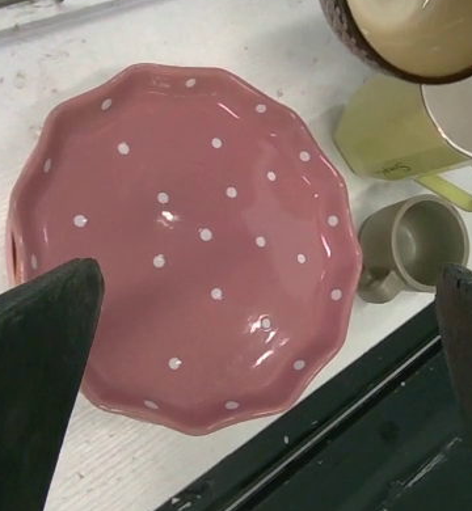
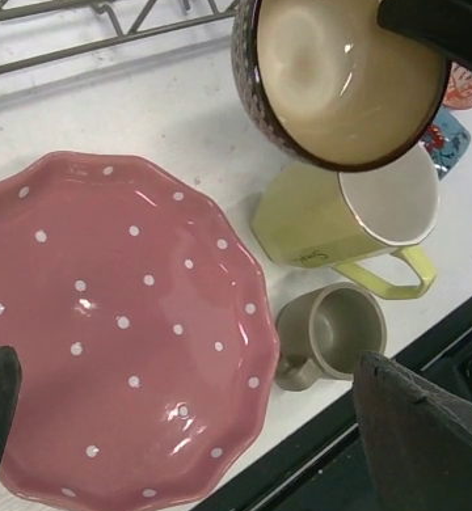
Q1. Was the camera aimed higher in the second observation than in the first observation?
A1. yes

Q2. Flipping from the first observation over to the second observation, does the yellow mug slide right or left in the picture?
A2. left

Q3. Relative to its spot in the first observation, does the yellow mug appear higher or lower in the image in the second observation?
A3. lower

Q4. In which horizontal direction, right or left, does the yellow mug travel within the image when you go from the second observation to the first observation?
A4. right

